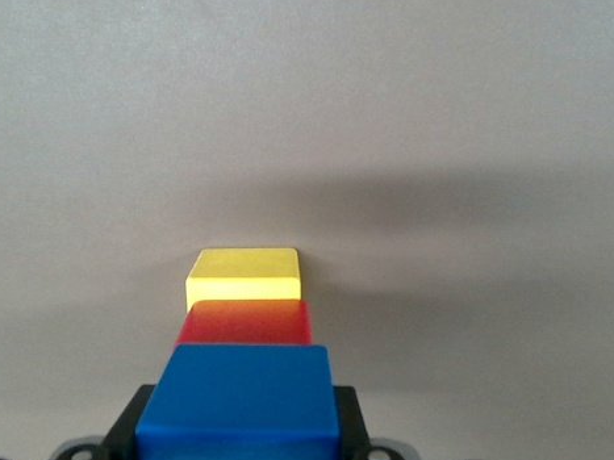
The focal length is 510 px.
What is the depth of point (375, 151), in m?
0.253
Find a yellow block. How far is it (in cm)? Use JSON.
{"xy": [246, 272], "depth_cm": 22.5}
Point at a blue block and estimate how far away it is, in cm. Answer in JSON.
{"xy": [237, 427], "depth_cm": 12.4}
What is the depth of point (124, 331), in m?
0.277
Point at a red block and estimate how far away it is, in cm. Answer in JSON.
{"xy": [214, 320], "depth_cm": 20.0}
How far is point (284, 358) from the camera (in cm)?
15.8
